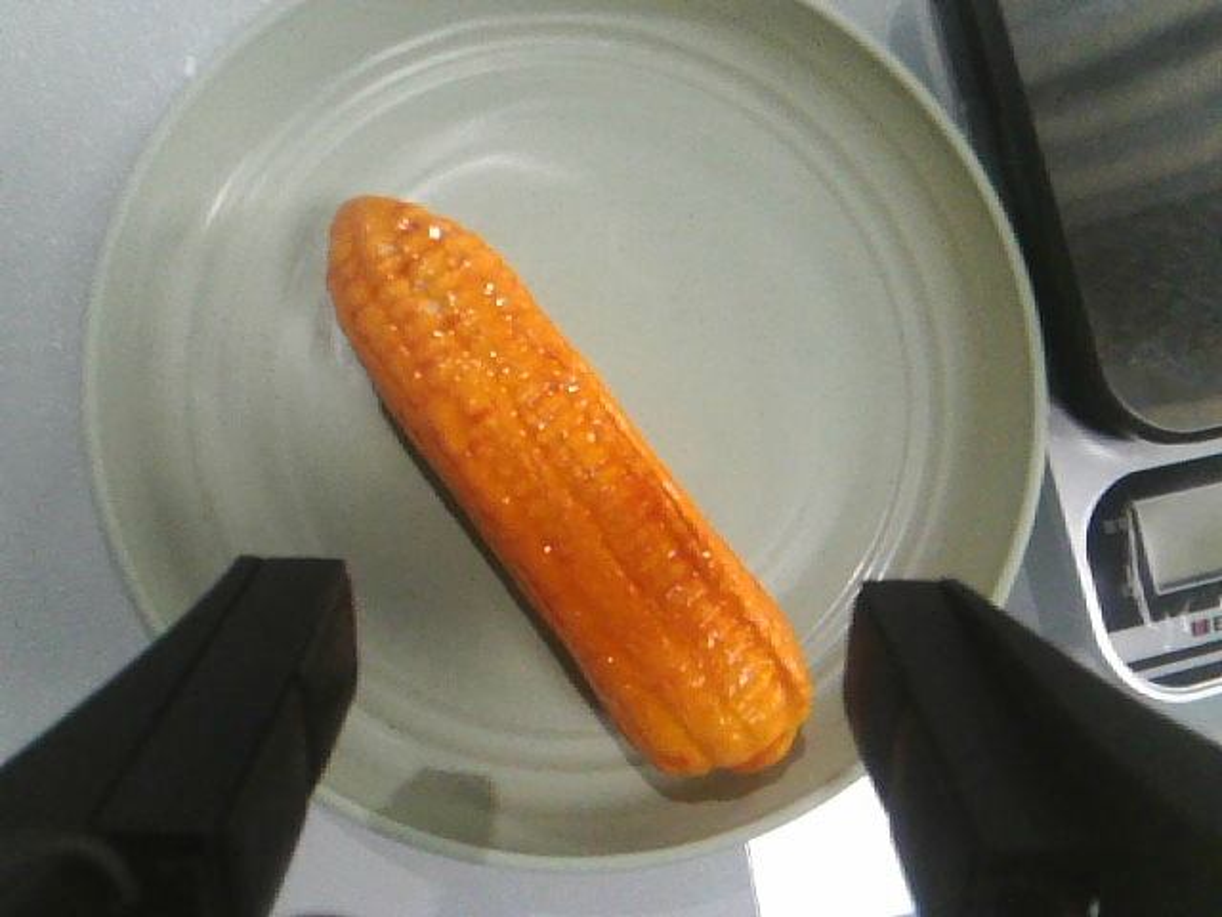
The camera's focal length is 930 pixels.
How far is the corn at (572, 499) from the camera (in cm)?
17.9
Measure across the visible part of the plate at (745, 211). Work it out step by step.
True span ≈ 19.4 cm
Opposite edges: (86, 433), (1041, 433)
Span in pixels = 1041 − 86 = 955 px
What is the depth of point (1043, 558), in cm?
22.4
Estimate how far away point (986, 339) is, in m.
0.214
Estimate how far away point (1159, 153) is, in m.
0.213
